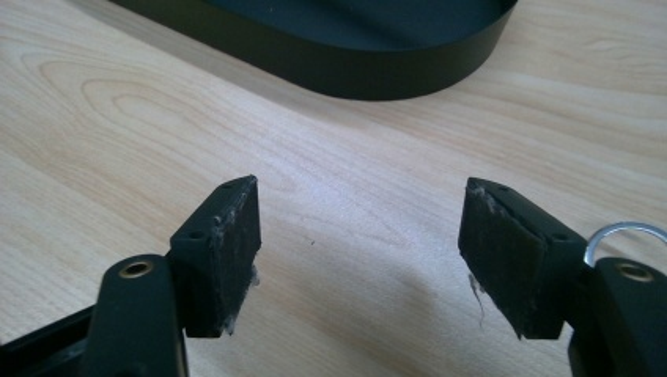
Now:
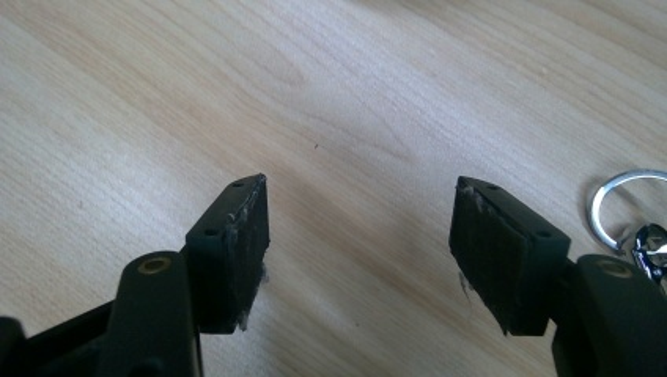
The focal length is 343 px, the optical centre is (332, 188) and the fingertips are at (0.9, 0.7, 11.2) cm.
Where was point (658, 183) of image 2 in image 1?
[638, 237]
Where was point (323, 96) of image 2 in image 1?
[314, 198]
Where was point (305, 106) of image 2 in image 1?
[299, 208]
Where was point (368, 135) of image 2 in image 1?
[360, 227]
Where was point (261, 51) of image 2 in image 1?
[256, 167]
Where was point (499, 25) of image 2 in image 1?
[454, 126]
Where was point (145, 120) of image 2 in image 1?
[148, 237]
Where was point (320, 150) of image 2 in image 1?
[316, 245]
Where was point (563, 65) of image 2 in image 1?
[516, 149]
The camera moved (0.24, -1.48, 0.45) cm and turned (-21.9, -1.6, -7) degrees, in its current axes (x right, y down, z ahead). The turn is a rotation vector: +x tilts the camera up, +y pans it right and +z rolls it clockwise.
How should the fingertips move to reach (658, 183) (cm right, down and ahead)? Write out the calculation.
Same point in image 1: (638, 237)
Lens distortion: small
Without the rotation = (638, 237) rotated by (21.9, 1.6, 7) degrees = (655, 143)
Disparity in y = 143 − 183 = -40 px
Pixels from centre = 143 − 188 = -45 px
Depth = (focal length × move down − pixels from centre × move ahead) ÷ disparity = (343 × (-1.48) − (-45) × 0.45) ÷ (-40) = (-507.64 − (-20.25)) ÷ (-40) = -487.39 ÷ (-40) = 12.2 cm
Right of the camera = (x − centre x) × depth ÷ focal length = (658 − 332) × 12.2 ÷ 343 = 11.6 cm
Down from the camera = (y − centre y) × depth ÷ focal length = (183 − 188) × 12.2 ÷ 343 = -0.2 cm
Offset = (right, down, depth) − fingertips = (11.6, -0.2, 12.2) − (0.9, 0.7, 11.2) = (10.7, -0.9, 1.0) cm
If I closed now, would that point be between the fingertips? no
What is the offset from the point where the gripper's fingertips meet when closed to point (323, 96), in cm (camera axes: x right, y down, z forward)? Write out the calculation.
Same point in image 1: (314, 198)
Lens distortion: small
Without the rotation = (314, 198) rotated by (21.9, 1.6, 7) degrees = (330, 60)
Disparity in y = 60 − 96 = -36 px
Pixels from centre = 60 − 188 = -128 px
Depth = (focal length × move down − pixels from centre × move ahead) ÷ disparity = (343 × (-1.48) − (-128) × 0.45) ÷ (-36) = (-507.64 − (-57.6)) ÷ (-36) = -450.04 ÷ (-36) = 12.5 cm
Right of the camera = (x − centre x) × depth ÷ focal length = (323 − 332) × 12.5 ÷ 343 = -0.3 cm
Down from the camera = (y − centre y) × depth ÷ focal length = (96 − 188) × 12.5 ÷ 343 = -3.4 cm
Offset = (right, down, depth) − fingertips = (-0.3, -3.4, 12.5) − (0.9, 0.7, 11.2) = (-1.2, -4.1, 1.3) cm
If I closed now, would that point be between the fingertips? no
